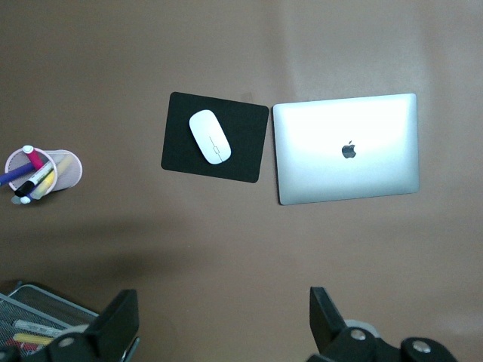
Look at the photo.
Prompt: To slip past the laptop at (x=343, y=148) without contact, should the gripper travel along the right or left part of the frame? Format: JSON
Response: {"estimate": "left"}

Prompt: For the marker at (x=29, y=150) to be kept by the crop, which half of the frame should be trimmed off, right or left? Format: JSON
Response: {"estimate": "right"}

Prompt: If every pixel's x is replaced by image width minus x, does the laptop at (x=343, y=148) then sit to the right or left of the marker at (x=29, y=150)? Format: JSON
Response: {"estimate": "left"}

